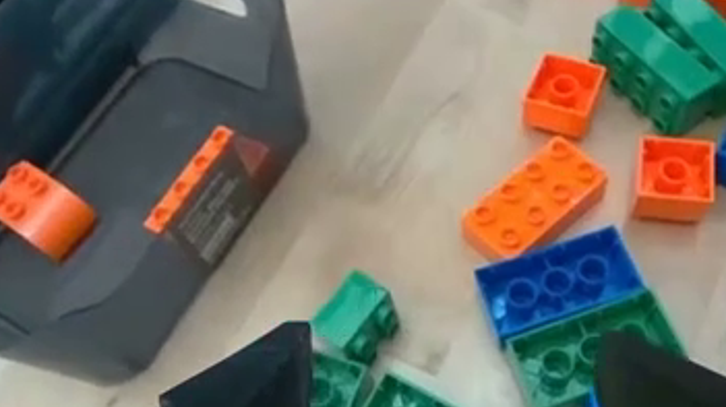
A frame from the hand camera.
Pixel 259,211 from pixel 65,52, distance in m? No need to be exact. It's about 0.14 m.
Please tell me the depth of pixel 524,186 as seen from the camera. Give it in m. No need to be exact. The camera is 0.31 m from pixel 524,186.
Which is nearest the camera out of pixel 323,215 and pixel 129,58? Closer: pixel 323,215
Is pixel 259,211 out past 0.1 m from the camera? Yep.
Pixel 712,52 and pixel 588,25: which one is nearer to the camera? That would be pixel 712,52.
